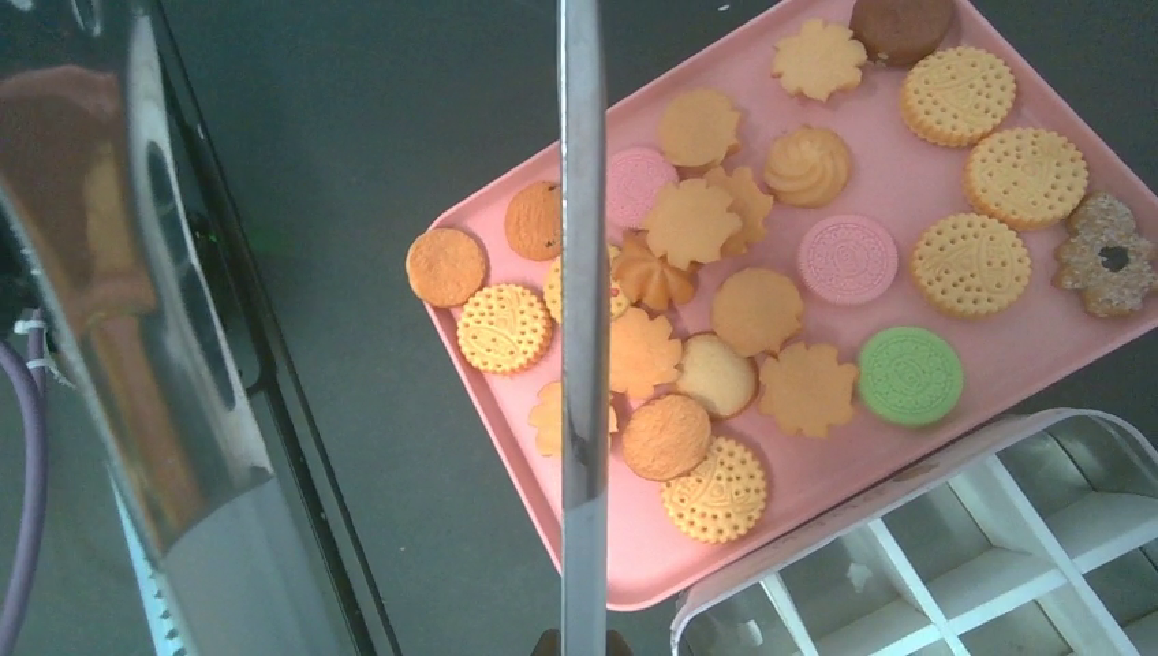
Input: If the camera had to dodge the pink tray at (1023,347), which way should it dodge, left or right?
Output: Left
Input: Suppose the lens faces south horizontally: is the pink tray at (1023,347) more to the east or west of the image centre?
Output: West
